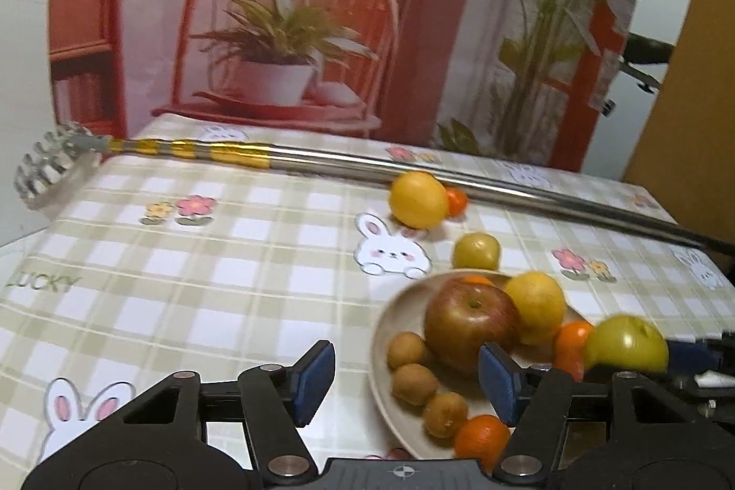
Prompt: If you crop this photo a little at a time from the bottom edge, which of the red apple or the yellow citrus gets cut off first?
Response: the red apple

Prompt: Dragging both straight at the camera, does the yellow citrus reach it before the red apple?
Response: no

